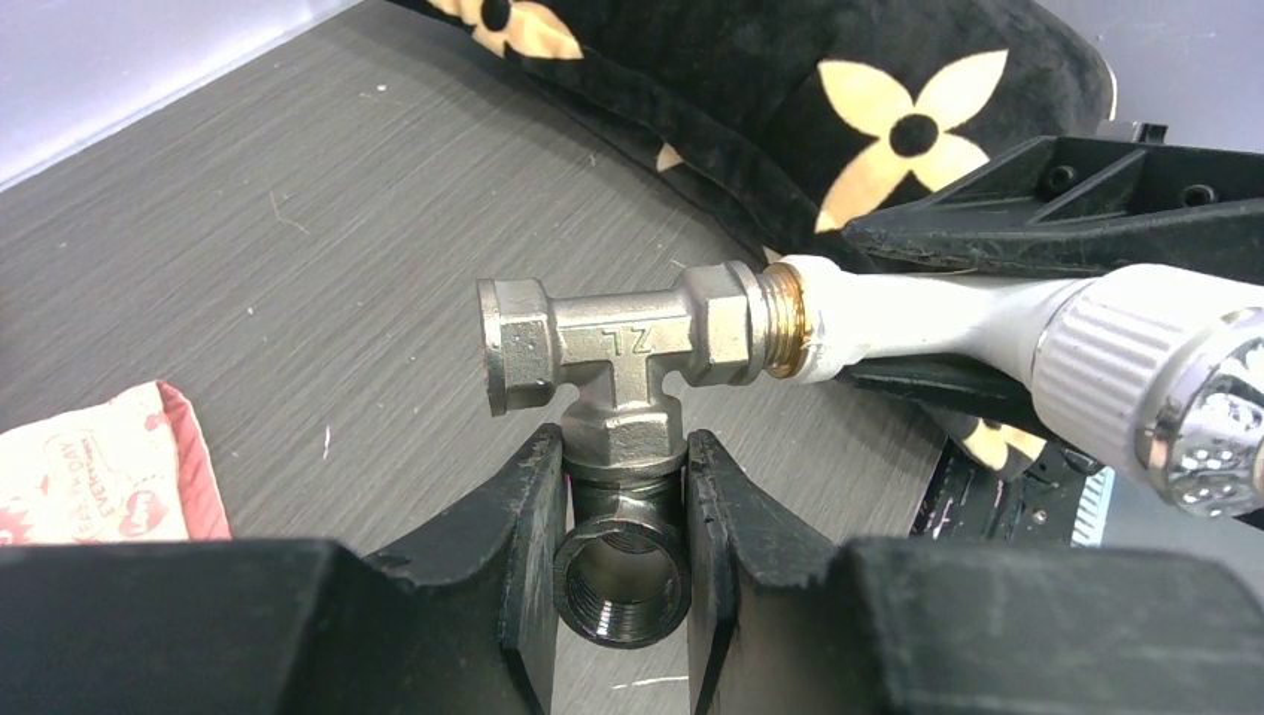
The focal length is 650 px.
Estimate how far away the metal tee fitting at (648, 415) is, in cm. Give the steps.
Real size ≈ 6.8 cm
Opposite edges: (640, 293), (665, 634)
Size in the image = √((665 - 640)² + (634 - 293)²) = 342 px
Depth = focal length × real size / size in the image = 650 × 6.8 / 342 = 12.9 cm
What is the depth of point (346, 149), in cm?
55.8
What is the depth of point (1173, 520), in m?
0.522
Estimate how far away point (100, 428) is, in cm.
38.8
